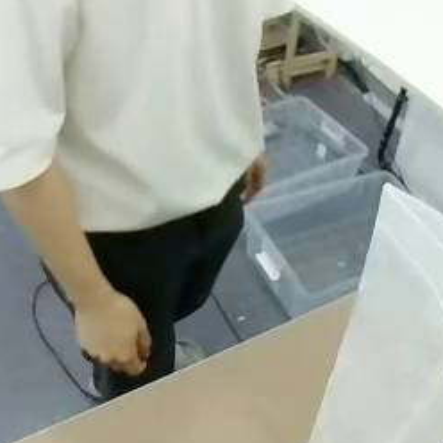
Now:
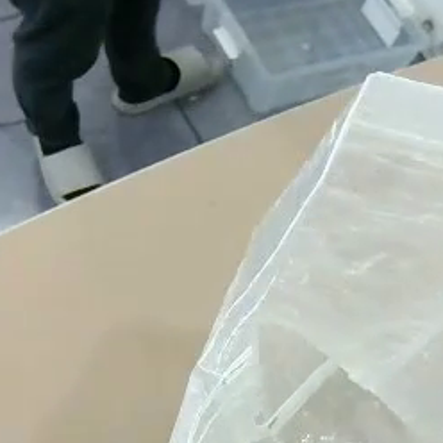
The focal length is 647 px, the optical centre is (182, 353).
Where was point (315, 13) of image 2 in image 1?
[348, 231]
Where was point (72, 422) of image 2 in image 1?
out of view
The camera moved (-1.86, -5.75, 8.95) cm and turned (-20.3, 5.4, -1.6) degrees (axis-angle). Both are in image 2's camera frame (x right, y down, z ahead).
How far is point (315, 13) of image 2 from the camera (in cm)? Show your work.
Match in image 1: (348, 231)
Lens distortion: too large to triangulate
Depth by eye ≈ 159.9 cm
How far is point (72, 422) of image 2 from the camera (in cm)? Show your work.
Match in image 1: out of view, so can't triangulate
Depth by eye ≈ 41.0 cm
